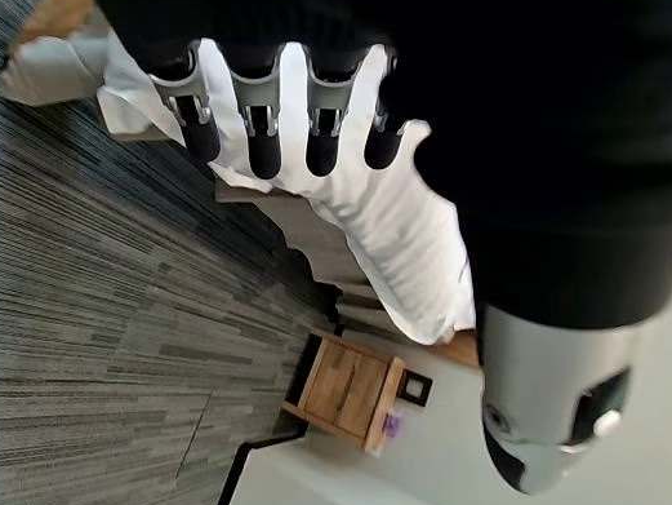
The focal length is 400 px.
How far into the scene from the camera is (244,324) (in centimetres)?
119.5

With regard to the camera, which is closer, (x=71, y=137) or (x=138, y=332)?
(x=71, y=137)

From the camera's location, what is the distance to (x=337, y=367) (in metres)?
1.520

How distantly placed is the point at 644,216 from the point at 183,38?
0.093 m

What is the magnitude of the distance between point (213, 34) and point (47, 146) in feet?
2.341

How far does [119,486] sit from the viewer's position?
0.934 m

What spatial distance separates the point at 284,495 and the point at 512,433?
136.7 cm

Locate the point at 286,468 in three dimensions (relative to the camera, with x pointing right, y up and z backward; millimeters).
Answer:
(-163, -709, -1325)

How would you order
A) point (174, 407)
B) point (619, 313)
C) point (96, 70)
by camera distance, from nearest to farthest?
point (619, 313)
point (96, 70)
point (174, 407)

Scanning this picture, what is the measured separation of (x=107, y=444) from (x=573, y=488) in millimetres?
1470

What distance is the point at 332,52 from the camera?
132mm

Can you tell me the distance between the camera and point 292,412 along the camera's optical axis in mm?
1607

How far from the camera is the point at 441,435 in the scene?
1.562 meters

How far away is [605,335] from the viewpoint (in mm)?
95

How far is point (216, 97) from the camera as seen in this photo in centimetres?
35.3

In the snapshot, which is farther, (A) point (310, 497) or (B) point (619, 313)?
(A) point (310, 497)

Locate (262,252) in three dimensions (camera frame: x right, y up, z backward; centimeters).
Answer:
(-21.8, 0.0, -118.2)

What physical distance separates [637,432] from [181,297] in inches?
61.67

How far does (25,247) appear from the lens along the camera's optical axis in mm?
639

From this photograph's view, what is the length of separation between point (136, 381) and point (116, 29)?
975 millimetres

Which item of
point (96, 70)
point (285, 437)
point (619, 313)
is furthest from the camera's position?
point (285, 437)

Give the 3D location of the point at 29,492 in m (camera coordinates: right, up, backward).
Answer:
(-0.582, -0.455, -0.743)

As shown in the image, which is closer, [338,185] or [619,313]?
[619,313]
